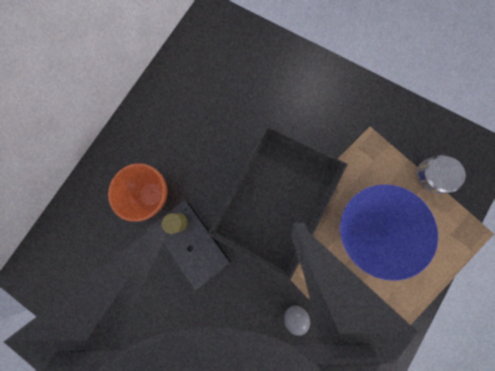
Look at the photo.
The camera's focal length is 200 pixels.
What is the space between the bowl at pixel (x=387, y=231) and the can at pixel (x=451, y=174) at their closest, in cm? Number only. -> 7.8
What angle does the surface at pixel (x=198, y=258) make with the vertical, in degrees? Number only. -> 90
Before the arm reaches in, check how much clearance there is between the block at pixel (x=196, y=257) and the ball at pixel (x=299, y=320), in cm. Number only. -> 15.9
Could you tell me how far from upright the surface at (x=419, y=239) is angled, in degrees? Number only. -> 34
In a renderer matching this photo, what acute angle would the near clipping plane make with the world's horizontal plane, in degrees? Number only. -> 8
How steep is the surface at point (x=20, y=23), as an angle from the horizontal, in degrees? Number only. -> 90
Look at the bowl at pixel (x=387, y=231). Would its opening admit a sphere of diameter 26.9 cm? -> No.
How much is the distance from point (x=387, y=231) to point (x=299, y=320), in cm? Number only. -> 28.1
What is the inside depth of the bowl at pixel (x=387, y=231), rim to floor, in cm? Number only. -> 7.3
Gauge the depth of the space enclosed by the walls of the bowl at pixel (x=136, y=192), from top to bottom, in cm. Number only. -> 6.1
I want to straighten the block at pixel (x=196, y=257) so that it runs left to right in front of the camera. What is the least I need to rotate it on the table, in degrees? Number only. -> 52
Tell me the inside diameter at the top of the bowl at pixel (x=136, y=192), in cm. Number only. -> 12.1
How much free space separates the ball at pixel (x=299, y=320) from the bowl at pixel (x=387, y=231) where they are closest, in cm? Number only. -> 14.8
